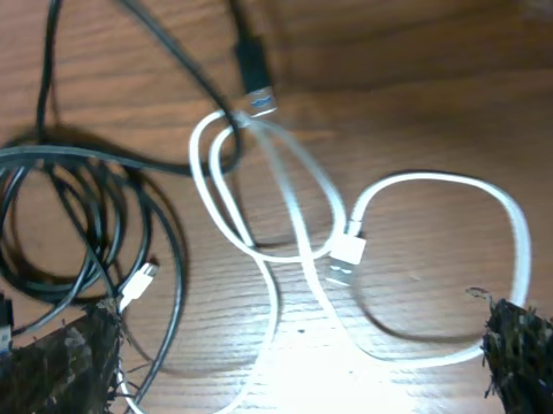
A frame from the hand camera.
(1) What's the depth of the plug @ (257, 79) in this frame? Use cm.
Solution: Maybe 20.6 cm.
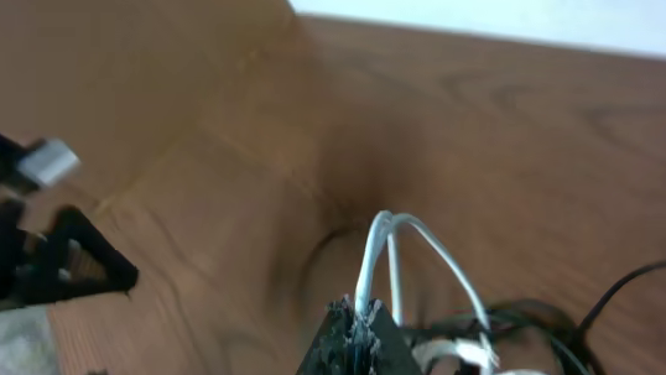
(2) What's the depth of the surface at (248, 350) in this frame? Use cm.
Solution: Maybe 48.8 cm.
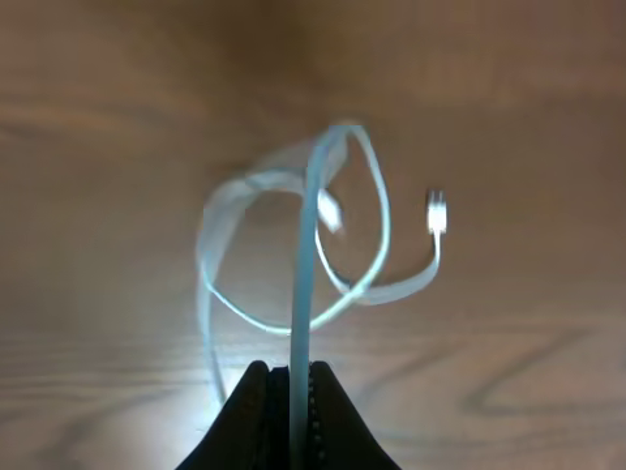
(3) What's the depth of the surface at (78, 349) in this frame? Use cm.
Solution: Maybe 27.2 cm.
